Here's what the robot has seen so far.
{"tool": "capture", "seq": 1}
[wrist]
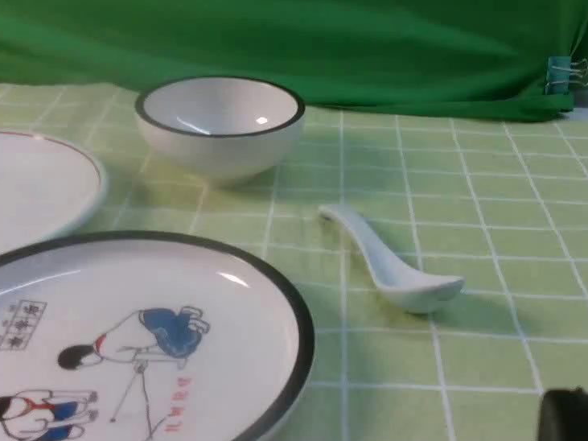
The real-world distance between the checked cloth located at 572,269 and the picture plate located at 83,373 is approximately 27 centimeters.
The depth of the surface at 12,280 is 39 centimeters.
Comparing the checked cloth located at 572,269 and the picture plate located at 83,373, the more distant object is the checked cloth.
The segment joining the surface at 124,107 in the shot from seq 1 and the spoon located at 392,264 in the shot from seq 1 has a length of 31 centimeters.
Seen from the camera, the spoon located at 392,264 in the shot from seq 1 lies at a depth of 41 centimeters.
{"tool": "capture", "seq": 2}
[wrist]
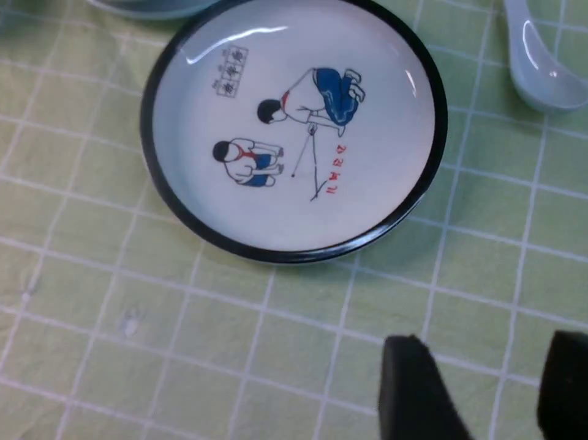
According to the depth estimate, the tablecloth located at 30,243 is 35 centimeters from the camera.
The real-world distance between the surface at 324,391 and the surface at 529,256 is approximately 15 centimeters.
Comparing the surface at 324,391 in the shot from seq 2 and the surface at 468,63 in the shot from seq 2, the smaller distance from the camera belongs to the surface at 324,391 in the shot from seq 2.
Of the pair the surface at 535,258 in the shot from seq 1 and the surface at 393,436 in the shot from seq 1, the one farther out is the surface at 535,258 in the shot from seq 1.
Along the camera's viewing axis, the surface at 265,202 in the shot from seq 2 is 35 centimeters out.
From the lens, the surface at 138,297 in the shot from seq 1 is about 39 centimeters away.
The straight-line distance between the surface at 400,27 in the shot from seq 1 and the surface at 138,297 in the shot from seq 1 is 35 centimeters.
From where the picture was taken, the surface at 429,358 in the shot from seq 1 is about 35 centimeters away.
